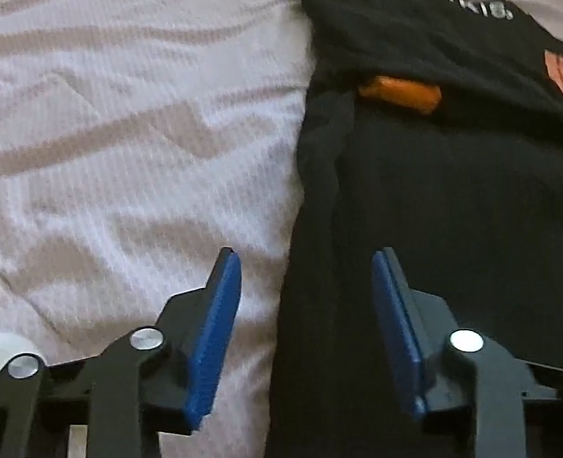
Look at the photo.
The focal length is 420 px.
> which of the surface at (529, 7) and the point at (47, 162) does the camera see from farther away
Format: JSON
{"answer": "surface at (529, 7)"}
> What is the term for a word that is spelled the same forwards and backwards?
Such a word is called a palindrome.
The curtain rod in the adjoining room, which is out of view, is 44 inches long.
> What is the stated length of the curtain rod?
44 inches
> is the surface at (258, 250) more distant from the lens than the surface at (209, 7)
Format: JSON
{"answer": false}
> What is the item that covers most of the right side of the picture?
It is a black garment.
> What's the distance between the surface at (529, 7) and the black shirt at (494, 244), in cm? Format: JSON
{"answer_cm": 40.0}
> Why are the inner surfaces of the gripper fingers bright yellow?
The inner surfaces of the gripper fingers are blue, not yellow.
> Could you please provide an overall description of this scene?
A dark garment lies on a pale, wrinkled fabric surface, with part of it folded over near the top. Two gripper fingers with blue inner surfaces extend into the view from the bottom. A small orange patch is visible near the folded part of the garment.
